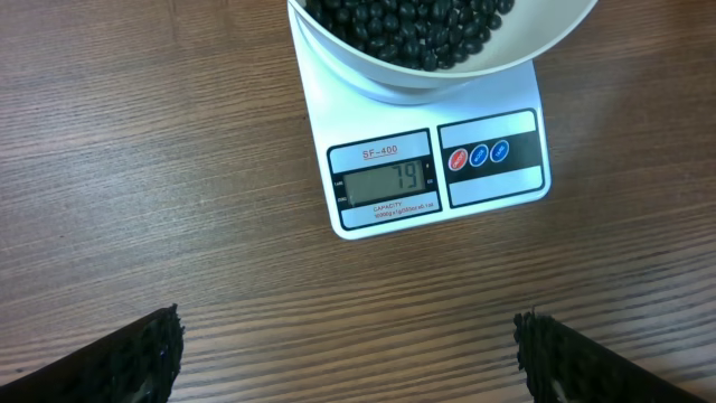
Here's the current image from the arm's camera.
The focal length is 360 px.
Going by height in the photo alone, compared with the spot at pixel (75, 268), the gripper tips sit lower.
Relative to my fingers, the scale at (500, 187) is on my right.
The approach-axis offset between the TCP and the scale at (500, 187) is 15.2 centimeters.
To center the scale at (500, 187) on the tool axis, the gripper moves 9.5 centimeters to the right and 2.6 centimeters down.
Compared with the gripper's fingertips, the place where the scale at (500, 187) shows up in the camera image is higher.
